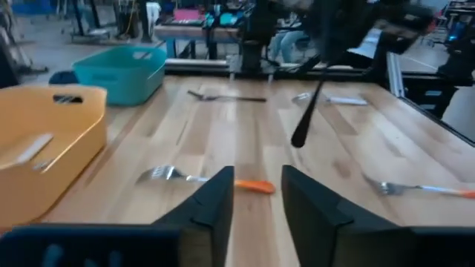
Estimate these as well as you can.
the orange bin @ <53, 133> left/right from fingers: 305 mm to the left
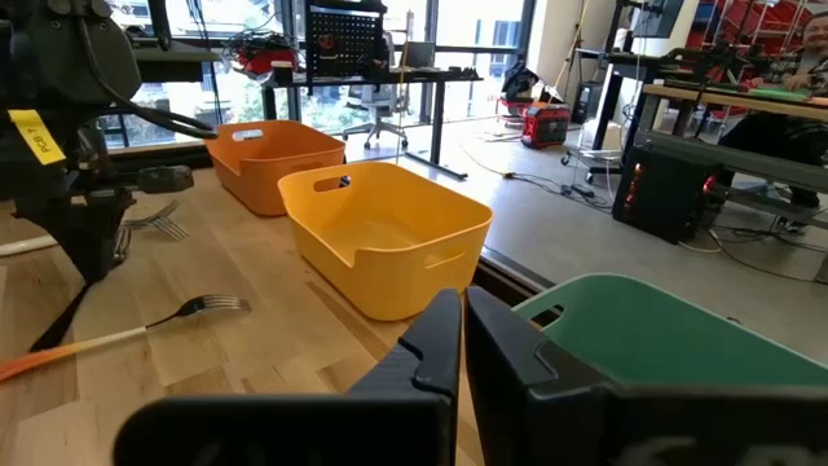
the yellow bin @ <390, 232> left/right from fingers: 48 mm to the left
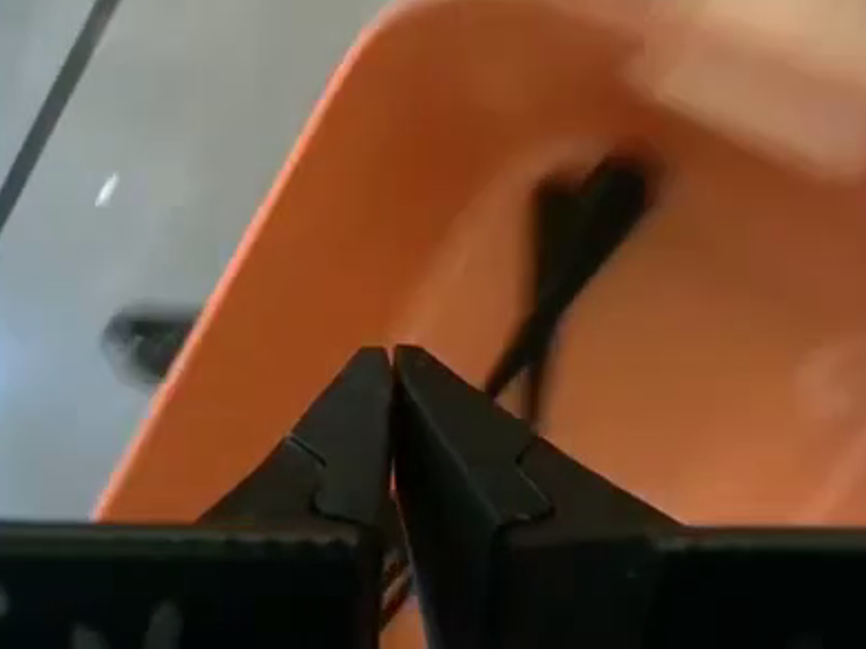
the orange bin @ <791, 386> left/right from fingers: 104 mm to the right
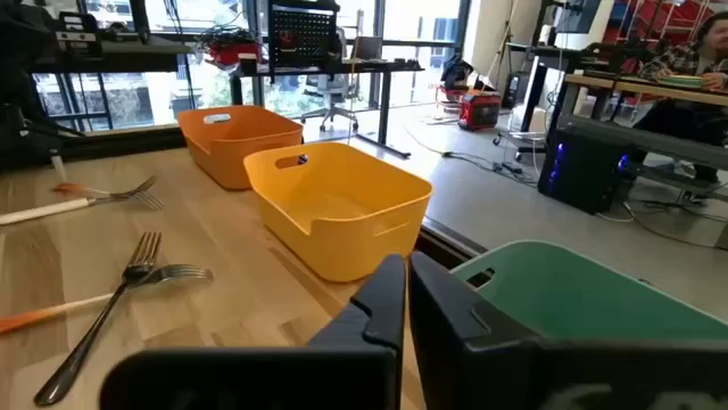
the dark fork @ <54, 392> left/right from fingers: 216 mm to the left
